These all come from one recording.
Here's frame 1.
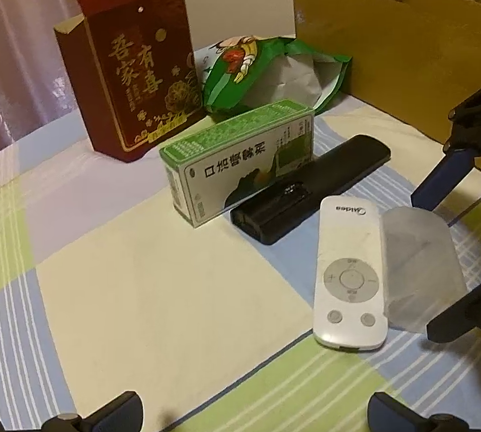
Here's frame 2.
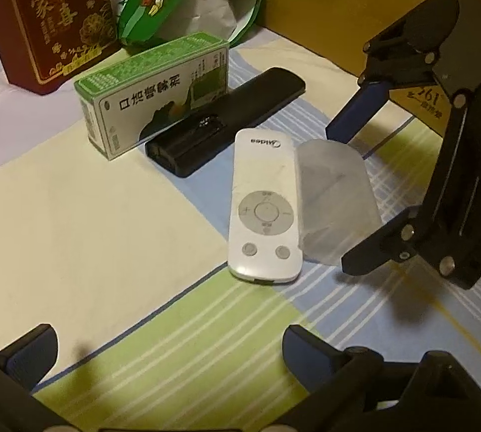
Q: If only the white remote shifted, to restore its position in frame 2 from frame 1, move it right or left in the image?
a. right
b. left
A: b
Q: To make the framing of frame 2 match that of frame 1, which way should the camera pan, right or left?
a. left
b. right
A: a
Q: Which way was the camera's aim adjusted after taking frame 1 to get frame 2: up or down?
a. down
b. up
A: a
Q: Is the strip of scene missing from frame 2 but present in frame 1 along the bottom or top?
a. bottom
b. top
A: b
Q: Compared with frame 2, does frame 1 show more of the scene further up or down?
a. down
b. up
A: b
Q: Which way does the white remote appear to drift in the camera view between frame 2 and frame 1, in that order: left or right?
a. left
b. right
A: b
